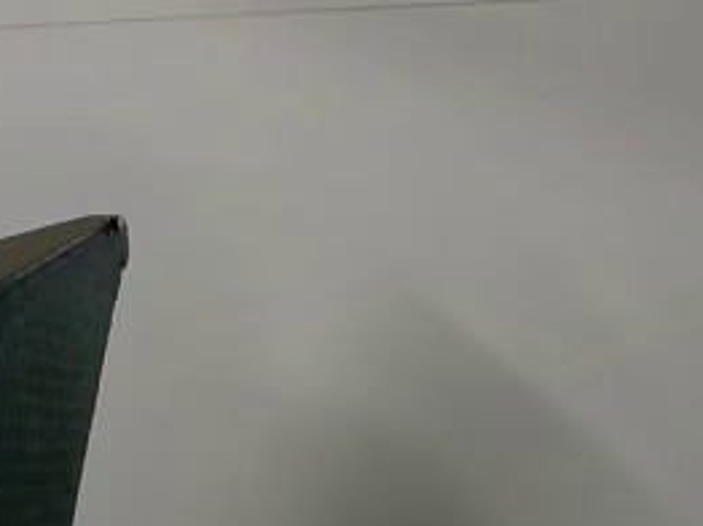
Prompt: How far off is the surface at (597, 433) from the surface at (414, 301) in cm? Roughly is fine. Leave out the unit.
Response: 4

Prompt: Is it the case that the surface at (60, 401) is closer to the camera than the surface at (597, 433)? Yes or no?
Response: yes

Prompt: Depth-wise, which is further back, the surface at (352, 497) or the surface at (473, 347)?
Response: surface at (473, 347)

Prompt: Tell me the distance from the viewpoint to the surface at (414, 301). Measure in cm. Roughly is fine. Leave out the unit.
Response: 18

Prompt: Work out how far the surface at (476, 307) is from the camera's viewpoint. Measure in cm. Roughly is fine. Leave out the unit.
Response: 17

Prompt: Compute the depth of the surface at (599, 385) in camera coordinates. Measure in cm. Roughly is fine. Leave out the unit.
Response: 16

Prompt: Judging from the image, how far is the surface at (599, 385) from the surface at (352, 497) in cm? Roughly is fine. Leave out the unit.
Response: 4

